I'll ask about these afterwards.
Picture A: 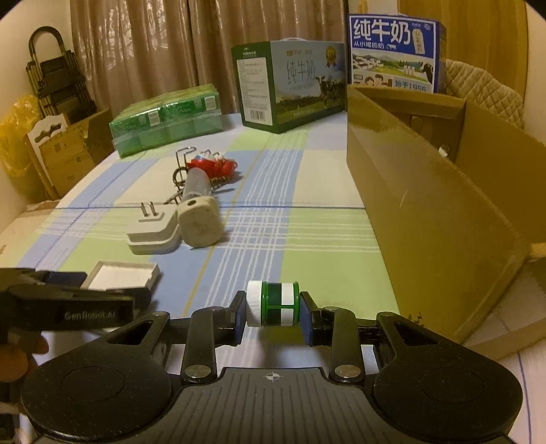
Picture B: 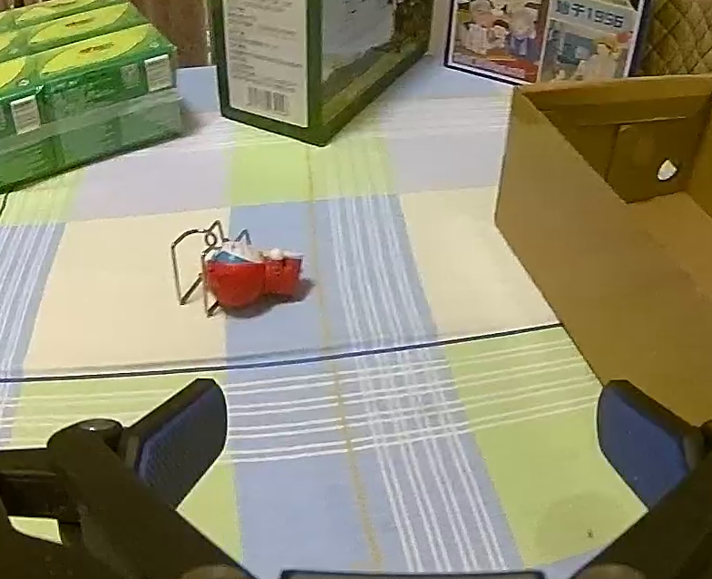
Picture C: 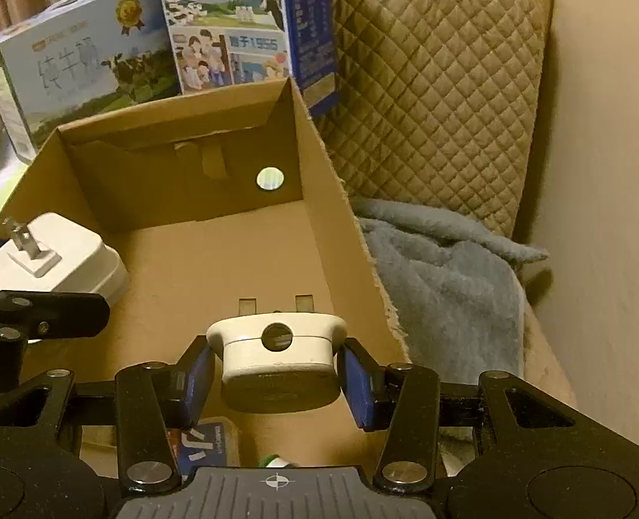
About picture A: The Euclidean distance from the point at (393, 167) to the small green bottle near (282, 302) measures 137 mm.
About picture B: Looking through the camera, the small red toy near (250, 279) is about 462 mm away.
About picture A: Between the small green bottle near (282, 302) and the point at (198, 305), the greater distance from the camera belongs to the point at (198, 305).
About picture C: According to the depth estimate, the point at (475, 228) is 716 mm from the camera.
